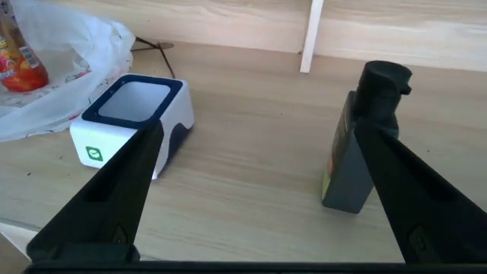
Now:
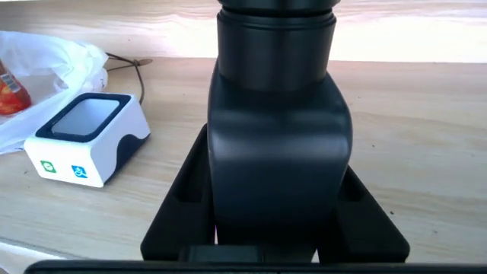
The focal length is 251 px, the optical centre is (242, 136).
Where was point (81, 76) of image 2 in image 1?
[108, 55]
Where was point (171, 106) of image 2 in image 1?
[207, 96]
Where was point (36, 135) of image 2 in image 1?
[83, 118]
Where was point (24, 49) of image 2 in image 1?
[42, 20]
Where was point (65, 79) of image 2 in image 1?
[86, 57]
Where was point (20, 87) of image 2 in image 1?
[39, 63]
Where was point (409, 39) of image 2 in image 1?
[445, 44]
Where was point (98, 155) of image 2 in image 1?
hidden
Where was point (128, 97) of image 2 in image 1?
[180, 83]
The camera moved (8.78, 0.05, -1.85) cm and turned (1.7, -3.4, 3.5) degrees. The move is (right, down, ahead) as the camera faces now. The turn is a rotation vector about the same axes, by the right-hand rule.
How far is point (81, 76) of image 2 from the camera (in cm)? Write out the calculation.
In image 1: (108, 55)
Lens distortion: small
Without the rotation = (108, 55) rotated by (-1.7, 3.4, -3.5) degrees = (123, 73)
Disparity in x = 123 − 81 = 42 px
Pixels from centre = 123 − 242 = -119 px
Depth = (focal length × move right − pixels from centre × move ahead) / disparity = (251 × 8.78 − (-119) × (-1.85)) / 42 = (2203.78 − 220.15) / 42 = 1983.63 / 42 = 47.2 cm
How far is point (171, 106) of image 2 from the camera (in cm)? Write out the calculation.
In image 1: (207, 96)
Lens distortion: small
Without the rotation = (207, 96) rotated by (-1.7, 3.4, -3.5) degrees = (220, 106)
Disparity in x = 220 − 171 = 49 px
Pixels from centre = 220 − 242 = -22 px
Depth = (focal length × move right − pixels from centre × move ahead) / disparity = (251 × 8.78 − (-22) × (-1.85)) / 49 = (2203.78 − 40.7) / 49 = 2163.08 / 49 = 44.1 cm
